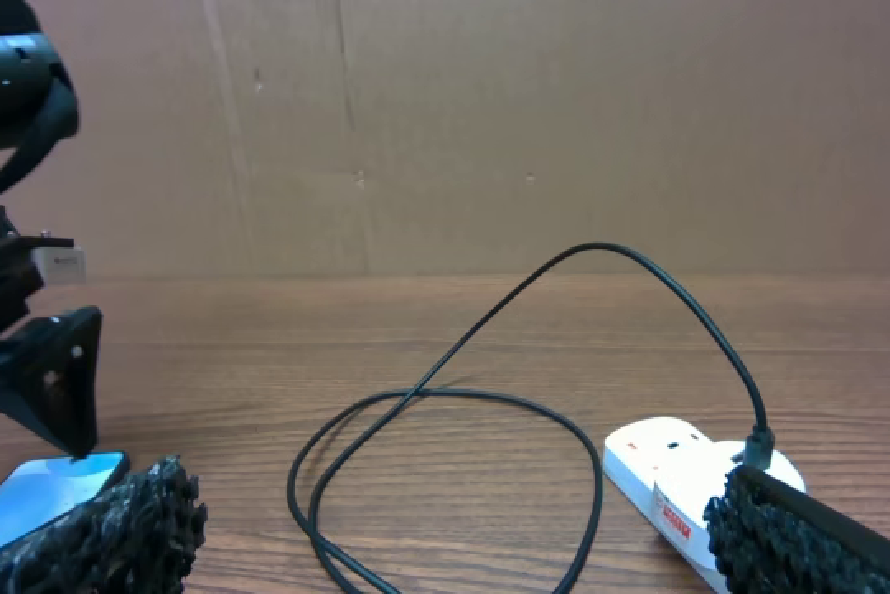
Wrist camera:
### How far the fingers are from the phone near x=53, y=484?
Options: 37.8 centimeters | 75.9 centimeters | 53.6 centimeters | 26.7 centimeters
37.8 centimeters

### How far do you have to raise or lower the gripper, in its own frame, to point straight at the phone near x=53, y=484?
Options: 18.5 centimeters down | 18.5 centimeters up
18.5 centimeters down

